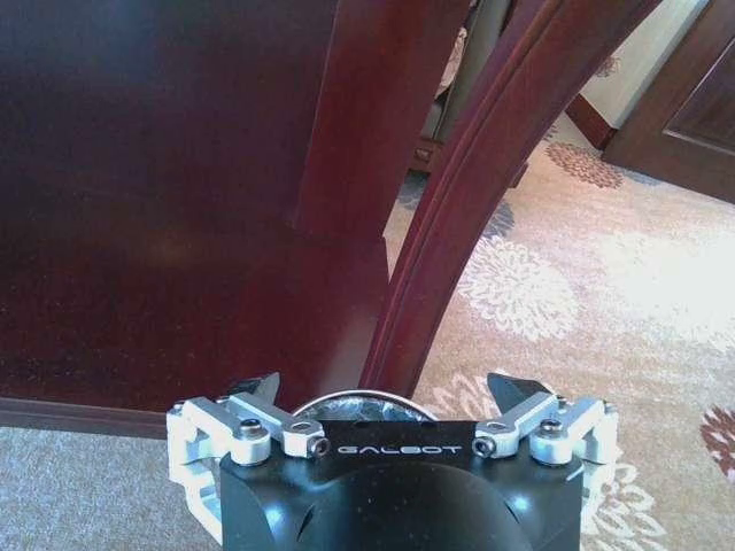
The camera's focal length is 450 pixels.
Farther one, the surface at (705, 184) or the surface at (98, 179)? the surface at (705, 184)
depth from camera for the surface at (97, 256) 74.0 cm
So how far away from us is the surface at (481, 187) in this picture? 43.2 cm
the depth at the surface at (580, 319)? 104.7 cm
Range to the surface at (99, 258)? 73.8 cm
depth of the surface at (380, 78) 69.9 cm
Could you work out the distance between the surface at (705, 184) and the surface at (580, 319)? 115.3 cm
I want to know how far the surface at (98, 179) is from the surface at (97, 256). 16.6 cm
